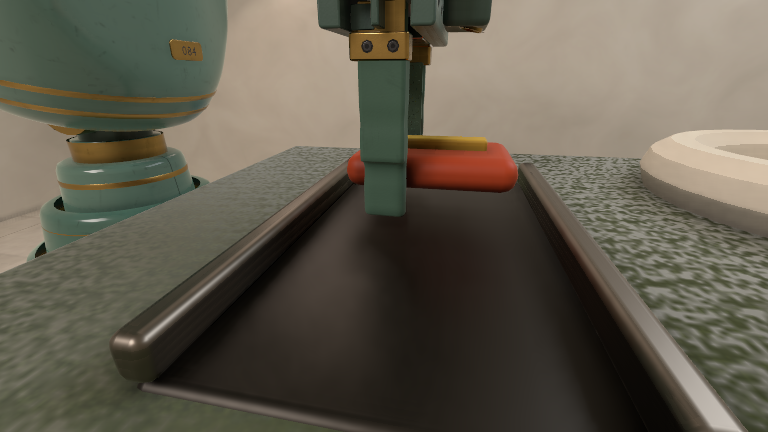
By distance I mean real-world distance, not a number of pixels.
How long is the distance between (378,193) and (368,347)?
0.278 ft

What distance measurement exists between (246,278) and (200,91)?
1.624 ft

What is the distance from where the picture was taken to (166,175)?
547 millimetres

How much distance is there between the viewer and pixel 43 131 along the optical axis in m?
2.205

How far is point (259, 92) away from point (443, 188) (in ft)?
7.168

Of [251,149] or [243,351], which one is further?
[251,149]

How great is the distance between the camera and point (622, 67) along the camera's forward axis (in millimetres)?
1669

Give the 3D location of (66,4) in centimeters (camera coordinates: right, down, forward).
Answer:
(-32.2, -21.4, 35.1)

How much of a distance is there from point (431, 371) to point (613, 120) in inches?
82.39

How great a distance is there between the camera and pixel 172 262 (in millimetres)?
158

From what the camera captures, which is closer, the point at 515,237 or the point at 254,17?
the point at 515,237

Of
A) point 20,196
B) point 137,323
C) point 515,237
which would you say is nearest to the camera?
point 137,323

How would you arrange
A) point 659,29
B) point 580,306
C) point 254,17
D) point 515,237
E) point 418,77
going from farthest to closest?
point 254,17
point 659,29
point 418,77
point 515,237
point 580,306

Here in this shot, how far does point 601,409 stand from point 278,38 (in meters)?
2.231

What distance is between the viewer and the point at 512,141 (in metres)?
1.896

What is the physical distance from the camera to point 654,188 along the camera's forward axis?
0.241 m

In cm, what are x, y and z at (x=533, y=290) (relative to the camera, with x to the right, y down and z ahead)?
(5.7, 2.9, 13.3)

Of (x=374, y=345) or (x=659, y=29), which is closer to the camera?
(x=374, y=345)

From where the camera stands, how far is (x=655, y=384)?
7.6 cm

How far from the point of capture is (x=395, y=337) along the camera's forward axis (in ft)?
0.359

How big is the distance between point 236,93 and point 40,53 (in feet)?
6.321

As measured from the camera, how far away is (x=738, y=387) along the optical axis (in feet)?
0.308

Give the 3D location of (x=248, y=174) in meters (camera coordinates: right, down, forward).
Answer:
(-0.117, -0.036, 0.299)
